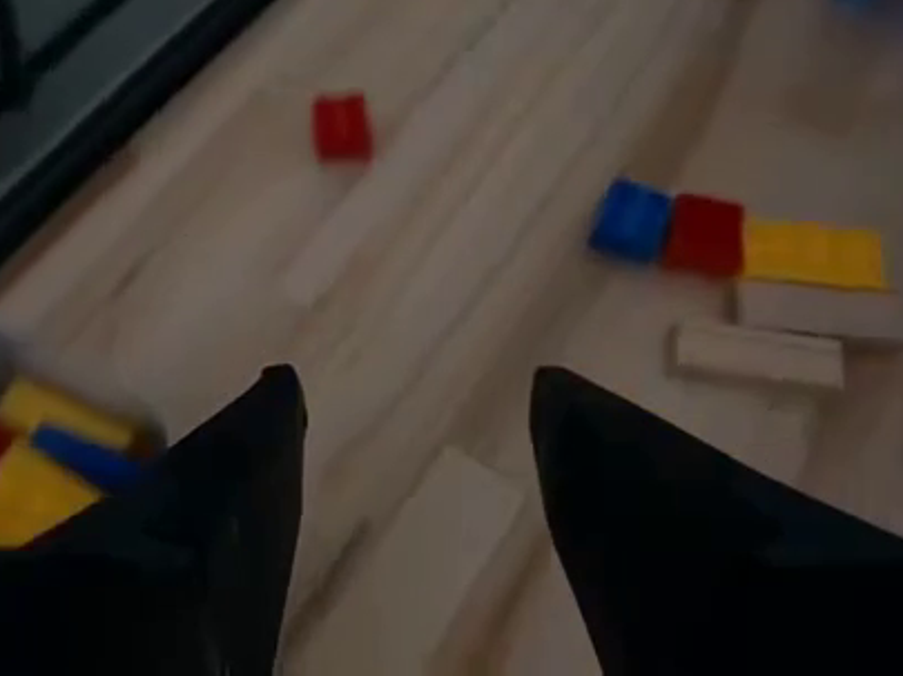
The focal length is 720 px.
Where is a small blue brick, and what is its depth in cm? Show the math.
Position in the image: (634, 215)
Endpoints: (621, 258), (645, 186)
Size in the image = √((645 − 621)² + (258 − 186)²) = 76 px
Actual size ≈ 3.9 cm
Distance from the camera = focal length × actual size ÷ size in the image = 720 × 3.9 ÷ 76 = 36.9 cm
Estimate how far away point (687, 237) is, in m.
0.350
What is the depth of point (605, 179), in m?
0.396
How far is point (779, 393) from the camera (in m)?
0.333
